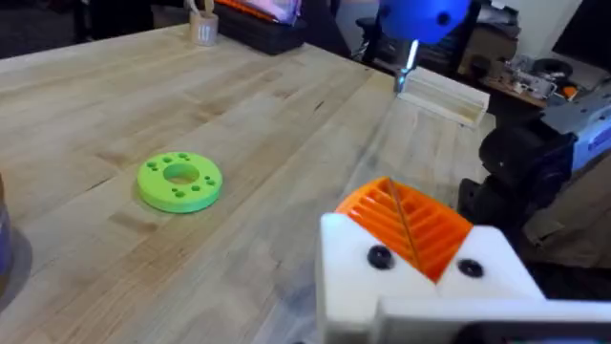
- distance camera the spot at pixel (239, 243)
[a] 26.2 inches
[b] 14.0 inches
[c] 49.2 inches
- [b]
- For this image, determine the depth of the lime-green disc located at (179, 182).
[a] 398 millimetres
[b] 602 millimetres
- [a]
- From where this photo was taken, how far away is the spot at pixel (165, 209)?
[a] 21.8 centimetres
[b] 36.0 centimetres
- [b]
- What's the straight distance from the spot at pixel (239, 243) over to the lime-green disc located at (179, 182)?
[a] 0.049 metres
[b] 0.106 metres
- [b]
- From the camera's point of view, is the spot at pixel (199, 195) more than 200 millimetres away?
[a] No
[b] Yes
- [b]
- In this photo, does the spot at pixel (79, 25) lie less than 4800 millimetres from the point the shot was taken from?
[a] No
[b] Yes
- [b]
